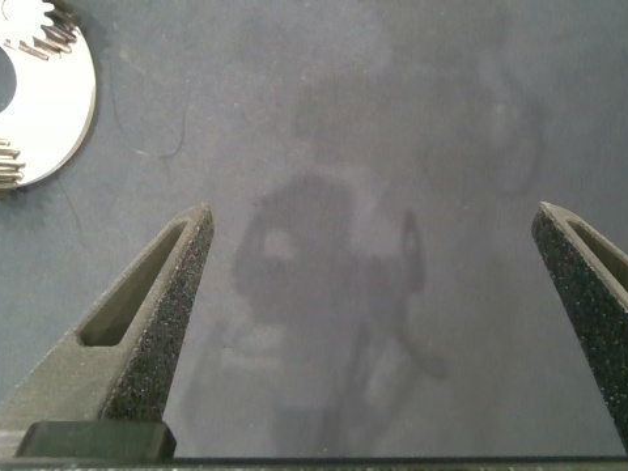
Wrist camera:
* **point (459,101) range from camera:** 28 centimeters
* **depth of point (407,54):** 28 centimeters
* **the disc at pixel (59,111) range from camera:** 28 centimeters
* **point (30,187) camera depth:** 29 centimeters
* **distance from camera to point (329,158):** 29 centimeters
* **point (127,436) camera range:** 6 centimeters
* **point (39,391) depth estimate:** 7 centimeters
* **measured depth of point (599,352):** 9 centimeters
